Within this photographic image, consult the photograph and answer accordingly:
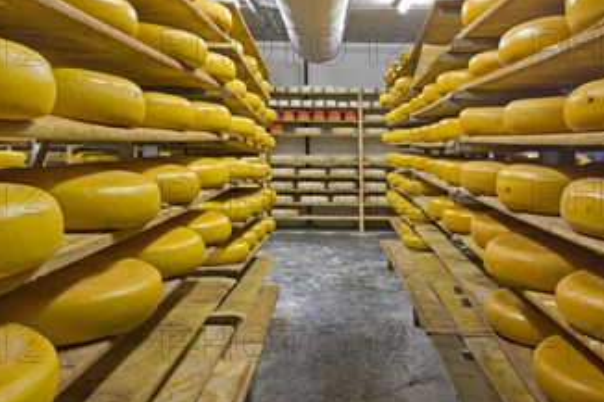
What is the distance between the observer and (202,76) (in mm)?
2775

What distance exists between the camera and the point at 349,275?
6.10 m

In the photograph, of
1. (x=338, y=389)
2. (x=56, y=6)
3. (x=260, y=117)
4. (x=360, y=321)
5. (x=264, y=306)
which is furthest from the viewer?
(x=260, y=117)

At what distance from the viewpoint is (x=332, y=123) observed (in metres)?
9.55

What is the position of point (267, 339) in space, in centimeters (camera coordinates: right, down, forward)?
(-24, 98, 405)

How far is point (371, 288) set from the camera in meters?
5.52

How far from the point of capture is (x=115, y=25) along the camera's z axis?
6.15ft

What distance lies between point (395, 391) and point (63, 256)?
7.31 feet

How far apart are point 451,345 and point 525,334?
0.93 metres

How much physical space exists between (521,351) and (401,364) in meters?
1.41

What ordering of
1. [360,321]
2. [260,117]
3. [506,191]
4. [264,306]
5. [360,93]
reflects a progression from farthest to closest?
[360,93] > [260,117] > [360,321] > [264,306] > [506,191]

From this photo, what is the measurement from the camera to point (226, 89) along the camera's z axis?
3.31 meters

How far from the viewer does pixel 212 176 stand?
3.17 m

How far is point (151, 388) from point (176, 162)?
141 cm

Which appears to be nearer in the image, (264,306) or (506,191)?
(506,191)

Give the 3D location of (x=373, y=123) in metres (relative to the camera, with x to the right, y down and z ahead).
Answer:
(1.19, -1.26, 9.59)

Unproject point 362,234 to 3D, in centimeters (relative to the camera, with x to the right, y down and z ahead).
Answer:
(95, 53, 892)

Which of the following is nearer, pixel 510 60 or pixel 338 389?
pixel 510 60

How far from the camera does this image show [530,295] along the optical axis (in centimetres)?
208

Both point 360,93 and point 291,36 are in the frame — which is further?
point 360,93

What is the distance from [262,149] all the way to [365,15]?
11.3 ft

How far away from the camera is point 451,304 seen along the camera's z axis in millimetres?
3530

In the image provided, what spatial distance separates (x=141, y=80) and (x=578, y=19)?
1.97 meters
